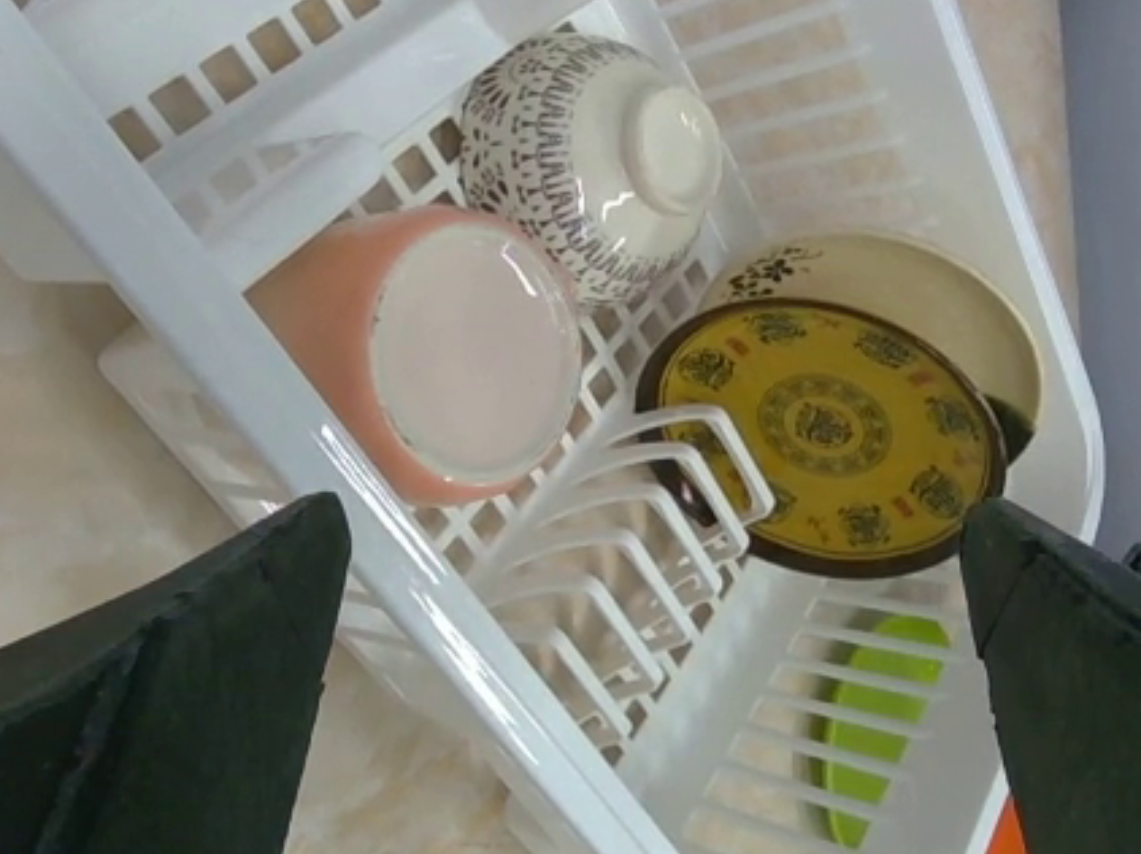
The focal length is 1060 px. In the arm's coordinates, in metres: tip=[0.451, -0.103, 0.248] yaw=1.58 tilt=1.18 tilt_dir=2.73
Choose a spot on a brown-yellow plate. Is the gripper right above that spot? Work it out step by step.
Brown-yellow plate: at (871, 441)
Spot straight below the gripper: (119, 532)
Offset right in the image ~ 0.258 m
Offset up in the image ~ 0.036 m
Image right, in the arm's axes = (cos(yaw), sin(yaw)) = (cos(1.58), sin(1.58)) = (-0.009, 1.000)
Image up, in the arm's axes = (-sin(yaw), cos(yaw)) = (-1.000, -0.009)
Move = offset right * image right + offset up * image up = 0.258 * (-0.009, 1.000) + 0.036 * (-1.000, -0.009) = (-0.038, 0.258) m
Goal = tip + move = (0.451, -0.103) + (-0.038, 0.258) = (0.413, 0.155) m
Length of the move = sqrt((-0.038)**2 + 0.258**2) = 0.261 m
Lined up (within 0.02 m)? 0.261 >= 0.02, so no
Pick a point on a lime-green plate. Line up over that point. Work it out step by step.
Lime-green plate: at (842, 733)
Spot straight below the gripper: (119, 532)
Offset right in the image ~ 0.290 m
Offset up in the image ~ -0.090 m
Image right, in the arm's axes = (cos(yaw), sin(yaw)) = (cos(1.58), sin(1.58)) = (-0.009, 1.000)
Image up, in the arm's axes = (-sin(yaw), cos(yaw)) = (-1.000, -0.009)
Move = offset right * image right + offset up * image up = 0.290 * (-0.009, 1.000) + (-0.090) * (-1.000, -0.009) = (0.087, 0.291) m
Goal = tip + move = (0.451, -0.103) + (0.087, 0.291) = (0.538, 0.188) m
Length of the move = sqrt(0.087**2 + 0.291**2) = 0.304 m
Lined up before the move (within 0.02 m)? 0.304 >= 0.02, so no
